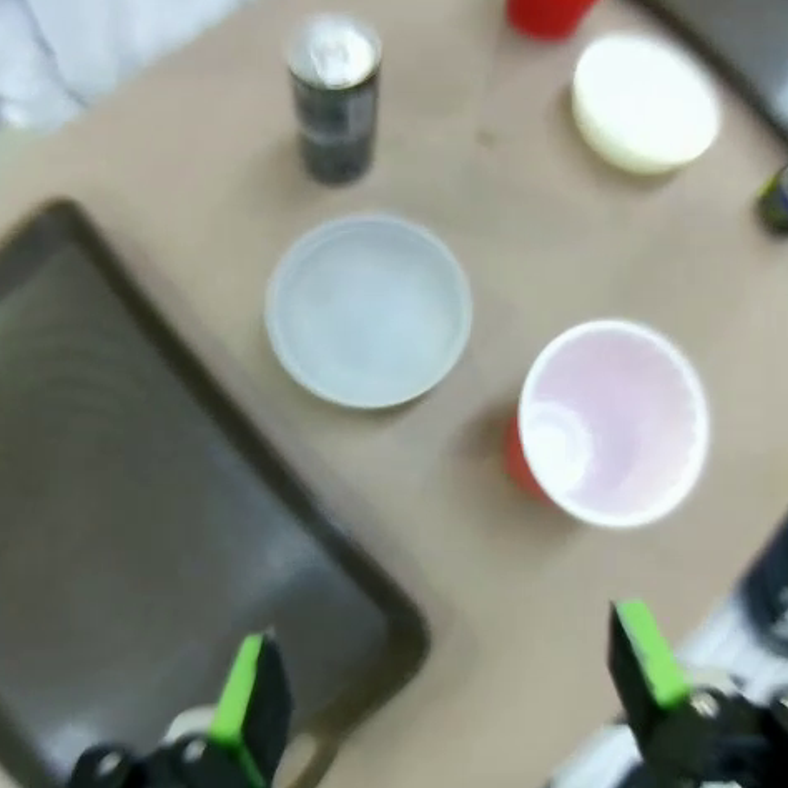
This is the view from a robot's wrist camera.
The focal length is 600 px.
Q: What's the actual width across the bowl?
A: 11.6 centimetres
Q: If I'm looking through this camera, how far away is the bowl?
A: 35.0 centimetres
